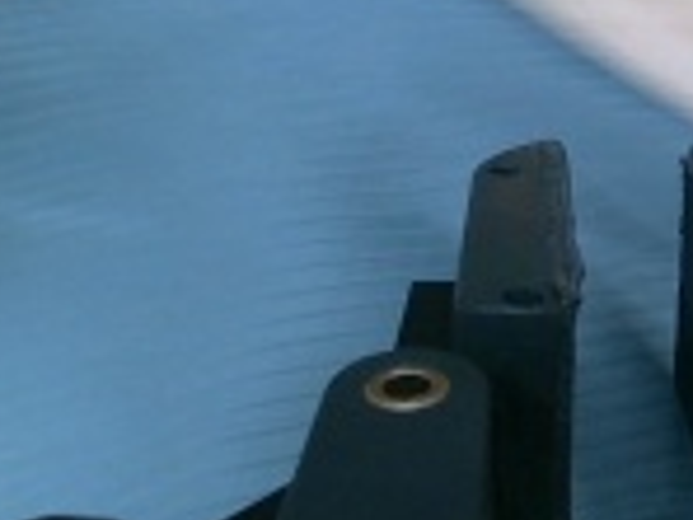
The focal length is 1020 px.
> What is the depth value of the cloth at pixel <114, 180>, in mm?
144 mm
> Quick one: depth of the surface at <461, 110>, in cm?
13.8 cm
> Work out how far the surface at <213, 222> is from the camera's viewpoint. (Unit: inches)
5.4 in
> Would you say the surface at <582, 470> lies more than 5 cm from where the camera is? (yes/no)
yes
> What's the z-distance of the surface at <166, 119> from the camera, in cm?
14.7 cm
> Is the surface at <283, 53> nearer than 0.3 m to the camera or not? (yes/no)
yes
